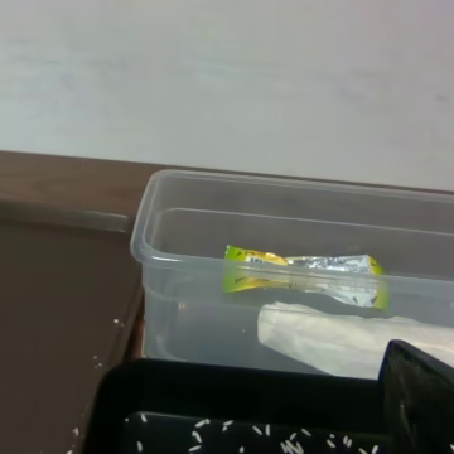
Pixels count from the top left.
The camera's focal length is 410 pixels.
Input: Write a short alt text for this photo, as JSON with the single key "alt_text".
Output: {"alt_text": "Shiny packaging and a folded pale item in plastic storage, with small grains scattered nearby"}
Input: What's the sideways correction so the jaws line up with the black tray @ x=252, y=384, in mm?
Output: 49 mm to the right
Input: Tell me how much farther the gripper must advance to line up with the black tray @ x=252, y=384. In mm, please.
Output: 120 mm
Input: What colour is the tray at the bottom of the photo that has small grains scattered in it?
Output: The tray is black.
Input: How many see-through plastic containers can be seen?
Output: There is one see-through plastic container.
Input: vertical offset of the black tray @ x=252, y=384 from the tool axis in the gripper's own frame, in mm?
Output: 126 mm down
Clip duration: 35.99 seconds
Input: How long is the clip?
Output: The clip is 35.99 seconds long.
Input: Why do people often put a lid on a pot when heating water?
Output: A lid keeps heat and steam in, so the water boils sooner.
